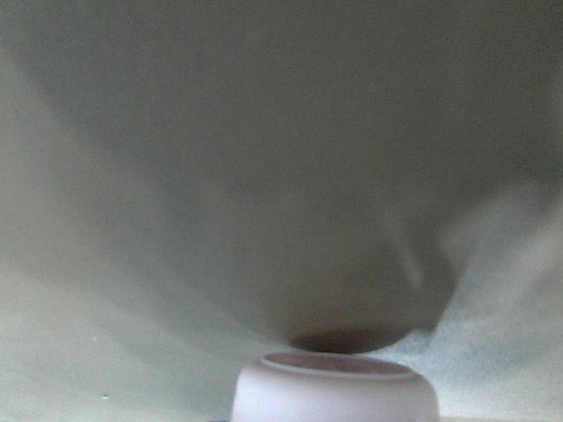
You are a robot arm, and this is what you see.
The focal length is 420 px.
Input: what's the gap in depth from point <148, 190> to point <486, 379>
Roughly is fine.
Output: 83 mm
Input: Which would the camera see as farther away: point <456, 261> or point <52, 301>?
Output: point <52, 301>
Input: What's the distance to point <143, 179> from the camera position? Roughly is fine.
Output: 74 mm
Input: Tell me how far it is between point <148, 190> and point <52, 301>. Roughly is fine.
Output: 77 mm
Input: So is point <16, 124> further from the camera than 100 mm, would you say? Reply YES or NO.
Output: NO
